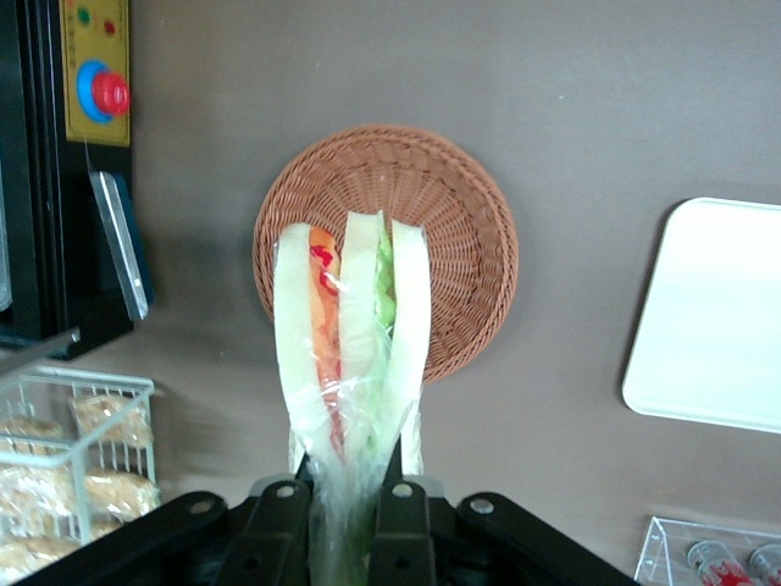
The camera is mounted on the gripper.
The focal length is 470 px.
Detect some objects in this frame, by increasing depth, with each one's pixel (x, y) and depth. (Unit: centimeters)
- black toaster oven: [65, 72]; 45.0 cm
- clear plastic container: [5, 277]; 48.3 cm
- brown wicker basket: [419, 177]; 52.8 cm
- white tray: [707, 348]; 55.8 cm
- white wire basket: [54, 471]; 55.9 cm
- packaged bread: [26, 492]; 57.5 cm
- packaged bread: [18, 425]; 62.0 cm
- packaged bread: [89, 412]; 63.5 cm
- packaged bread: [123, 496]; 64.1 cm
- clear plastic container: [663, 560]; 64.9 cm

